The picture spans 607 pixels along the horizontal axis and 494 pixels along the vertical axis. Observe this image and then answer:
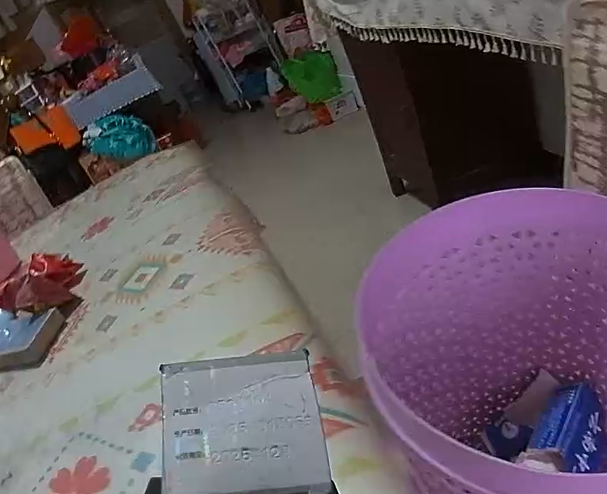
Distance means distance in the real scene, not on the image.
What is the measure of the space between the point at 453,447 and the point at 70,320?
36.0 cm

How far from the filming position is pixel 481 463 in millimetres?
148

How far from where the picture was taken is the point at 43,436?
0.887 feet

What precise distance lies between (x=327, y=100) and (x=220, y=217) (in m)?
2.833

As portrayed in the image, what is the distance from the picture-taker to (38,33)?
3.802 m

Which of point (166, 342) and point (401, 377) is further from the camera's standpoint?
point (166, 342)

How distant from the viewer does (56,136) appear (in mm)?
2590

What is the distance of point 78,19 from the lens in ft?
9.250

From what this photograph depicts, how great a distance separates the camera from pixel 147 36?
14.662ft

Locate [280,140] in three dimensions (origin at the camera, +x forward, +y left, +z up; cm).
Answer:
(308.2, 13.4, 70.0)

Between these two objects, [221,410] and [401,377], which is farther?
[401,377]

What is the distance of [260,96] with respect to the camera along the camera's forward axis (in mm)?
3947

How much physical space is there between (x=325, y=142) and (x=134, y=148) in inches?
42.57

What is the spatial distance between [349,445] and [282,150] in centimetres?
279.6

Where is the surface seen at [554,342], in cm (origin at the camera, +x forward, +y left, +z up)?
(33.0, -19.7, -6.2)

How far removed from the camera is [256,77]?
392.1 cm

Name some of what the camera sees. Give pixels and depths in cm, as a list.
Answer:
- purple perforated trash basket (518, 314): 32.8 cm
- small silver carton (243, 446): 8.7 cm

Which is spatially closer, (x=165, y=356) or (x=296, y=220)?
(x=165, y=356)
